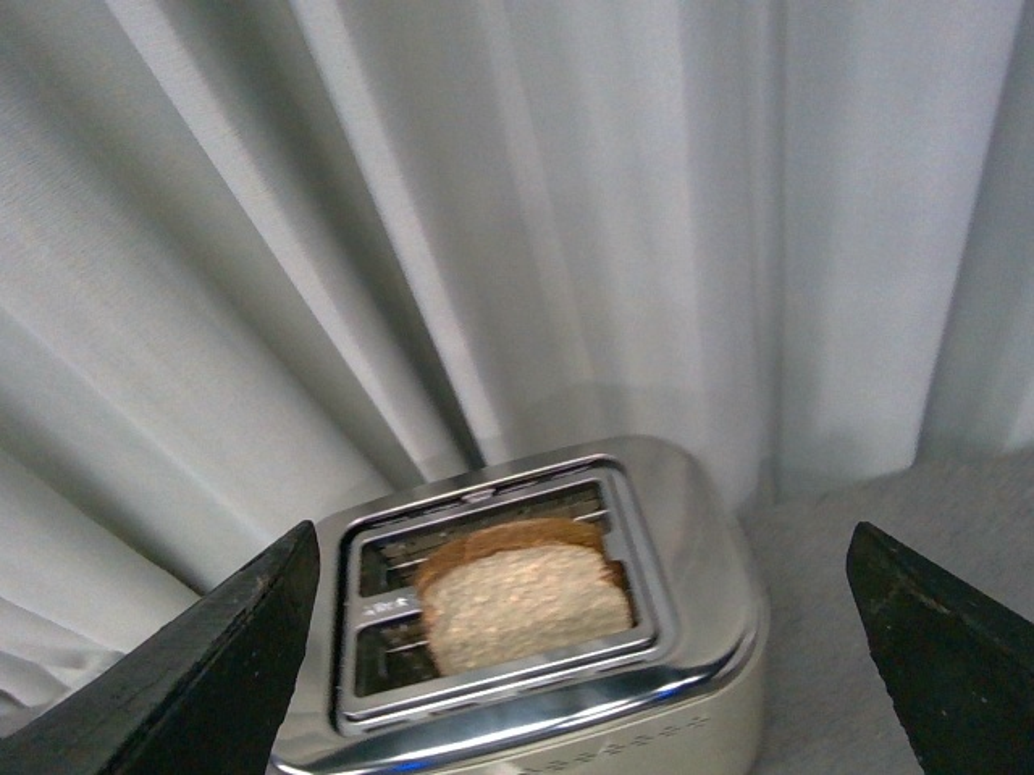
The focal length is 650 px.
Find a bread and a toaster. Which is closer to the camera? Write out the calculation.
Bread: at (514, 590), depth ≈ 29.8 cm
Toaster: at (658, 695), depth ≈ 26.8 cm
Depths: 26.8 < 29.8
Closer: toaster
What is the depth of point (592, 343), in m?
0.454
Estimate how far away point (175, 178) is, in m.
0.321
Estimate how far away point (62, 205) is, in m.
0.293
